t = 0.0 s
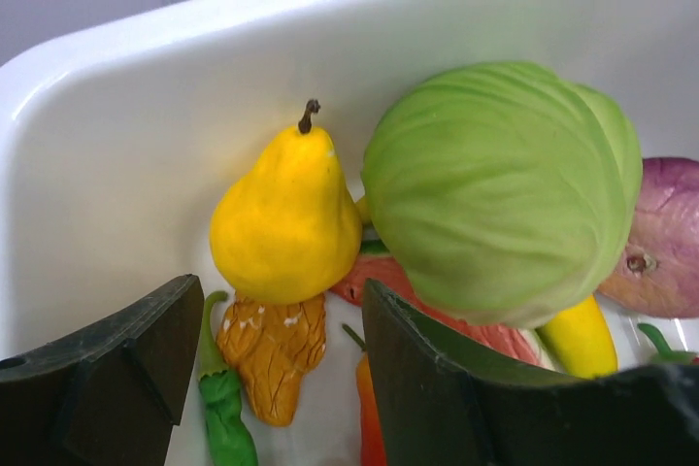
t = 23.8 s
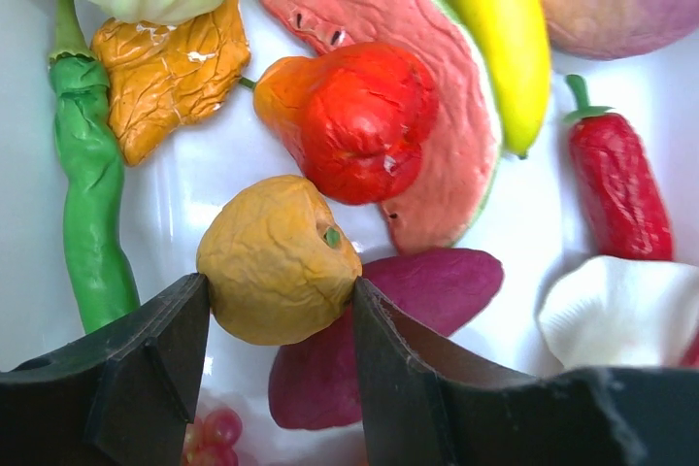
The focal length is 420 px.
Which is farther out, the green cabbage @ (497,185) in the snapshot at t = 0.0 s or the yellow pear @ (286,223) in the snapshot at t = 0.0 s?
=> The yellow pear.
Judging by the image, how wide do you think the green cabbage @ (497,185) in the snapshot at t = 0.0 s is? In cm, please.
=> 8.9 cm.
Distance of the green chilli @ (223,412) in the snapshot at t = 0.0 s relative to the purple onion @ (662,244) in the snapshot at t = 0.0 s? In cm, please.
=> 20.9 cm.
